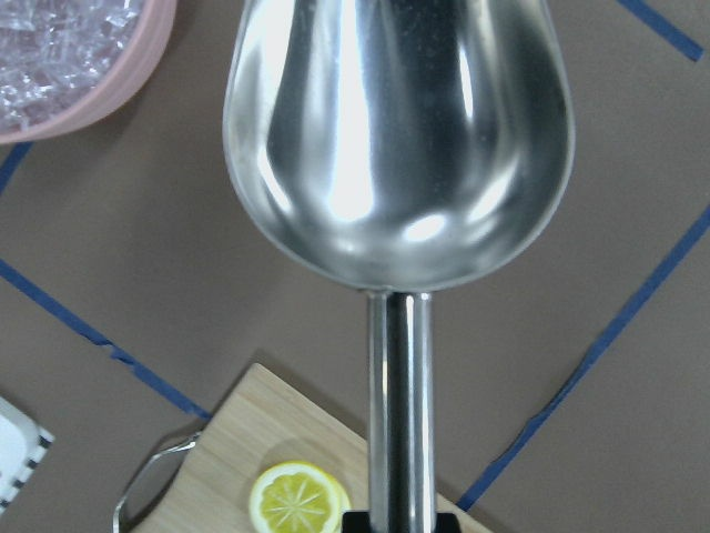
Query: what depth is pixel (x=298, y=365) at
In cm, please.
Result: around 36.0 centimeters
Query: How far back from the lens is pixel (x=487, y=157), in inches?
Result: around 5.4 inches
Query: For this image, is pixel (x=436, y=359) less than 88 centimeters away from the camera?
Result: yep
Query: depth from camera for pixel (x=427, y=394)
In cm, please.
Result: around 11.6 centimeters
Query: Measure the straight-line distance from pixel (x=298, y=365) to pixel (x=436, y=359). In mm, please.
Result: around 96 millimeters
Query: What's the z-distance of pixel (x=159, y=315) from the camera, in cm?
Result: around 36.0 centimeters
